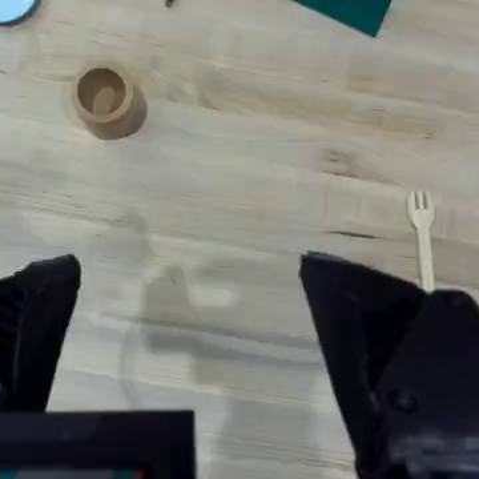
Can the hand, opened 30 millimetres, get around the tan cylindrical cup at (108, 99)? no
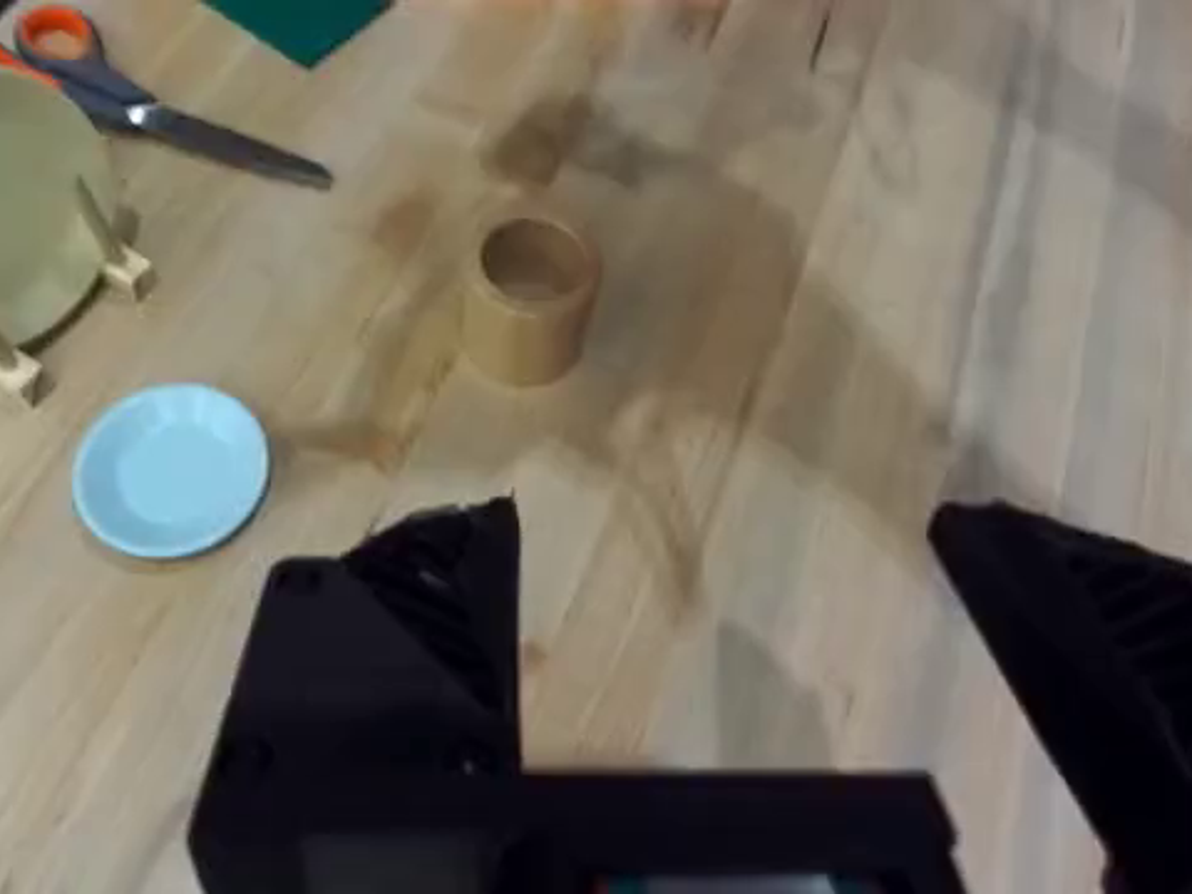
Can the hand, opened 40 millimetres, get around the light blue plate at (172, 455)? no
